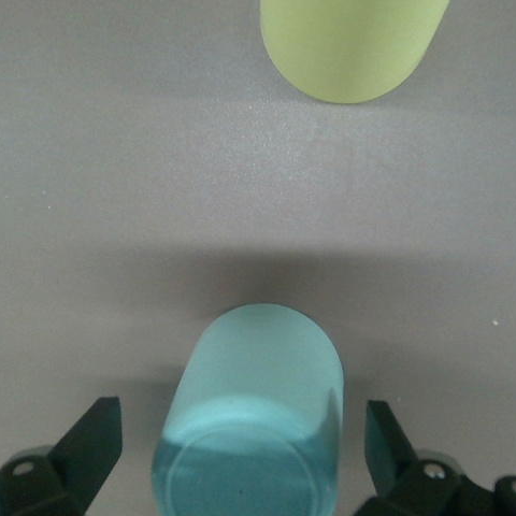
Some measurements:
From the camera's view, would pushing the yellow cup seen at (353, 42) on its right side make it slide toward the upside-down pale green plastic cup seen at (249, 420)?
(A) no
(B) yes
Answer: (B) yes
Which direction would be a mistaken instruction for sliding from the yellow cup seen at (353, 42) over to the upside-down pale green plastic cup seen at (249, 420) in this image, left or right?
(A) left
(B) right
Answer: (B) right
